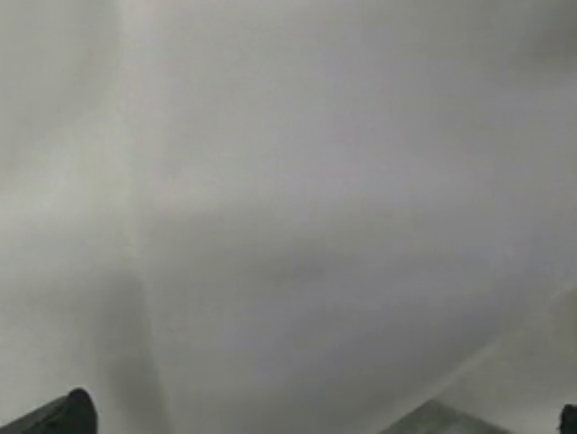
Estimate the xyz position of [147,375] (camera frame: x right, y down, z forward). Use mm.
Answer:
(-32, 36, 189)

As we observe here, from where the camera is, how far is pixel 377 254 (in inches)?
7.10

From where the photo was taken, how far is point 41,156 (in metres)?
0.176

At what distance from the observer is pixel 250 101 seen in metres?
0.175

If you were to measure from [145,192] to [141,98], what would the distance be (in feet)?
0.062

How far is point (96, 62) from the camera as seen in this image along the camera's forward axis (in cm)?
17.4

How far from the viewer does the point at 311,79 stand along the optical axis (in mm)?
176

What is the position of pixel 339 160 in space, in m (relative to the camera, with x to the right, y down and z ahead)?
(0.011, -0.011, 0.178)

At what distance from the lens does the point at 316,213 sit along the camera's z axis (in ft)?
0.582

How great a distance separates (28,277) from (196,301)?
35 millimetres

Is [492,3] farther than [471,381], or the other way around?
[471,381]

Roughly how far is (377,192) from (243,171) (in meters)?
0.029

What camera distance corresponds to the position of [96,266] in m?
0.182

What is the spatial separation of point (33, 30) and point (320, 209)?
2.60 inches

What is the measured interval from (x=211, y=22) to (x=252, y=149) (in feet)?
0.085

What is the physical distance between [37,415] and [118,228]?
0.056 m

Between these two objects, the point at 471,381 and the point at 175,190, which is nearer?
the point at 175,190

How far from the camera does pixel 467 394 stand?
20.1 centimetres

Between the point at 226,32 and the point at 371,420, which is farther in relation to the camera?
the point at 371,420

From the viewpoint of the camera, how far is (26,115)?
0.571 ft

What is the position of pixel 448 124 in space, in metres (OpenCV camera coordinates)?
(0.034, -0.020, 0.181)
